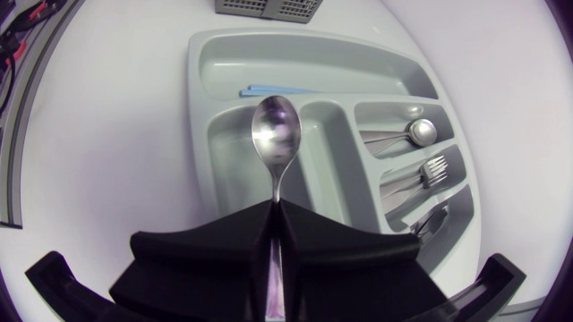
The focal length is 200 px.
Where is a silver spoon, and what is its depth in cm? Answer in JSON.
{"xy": [275, 128], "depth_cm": 10.3}
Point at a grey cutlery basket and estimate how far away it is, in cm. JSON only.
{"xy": [289, 10], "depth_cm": 22.9}
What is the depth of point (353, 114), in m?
0.160
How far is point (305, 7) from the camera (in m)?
0.231
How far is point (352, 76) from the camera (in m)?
0.255
